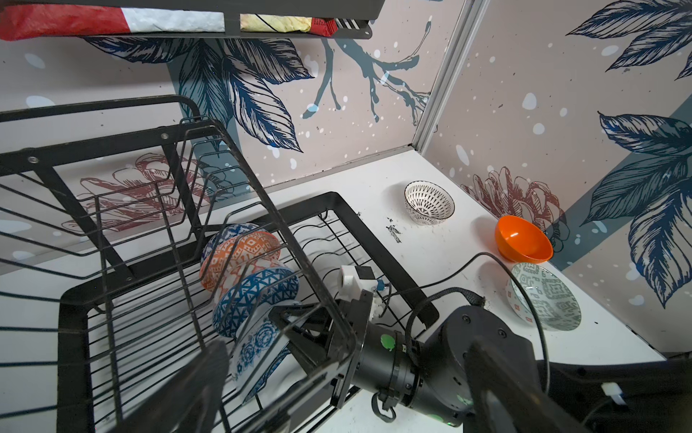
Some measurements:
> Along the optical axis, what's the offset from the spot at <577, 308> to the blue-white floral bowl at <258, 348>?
-0.176 m
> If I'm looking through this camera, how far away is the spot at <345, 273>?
0.324 m
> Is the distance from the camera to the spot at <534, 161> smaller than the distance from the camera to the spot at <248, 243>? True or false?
False
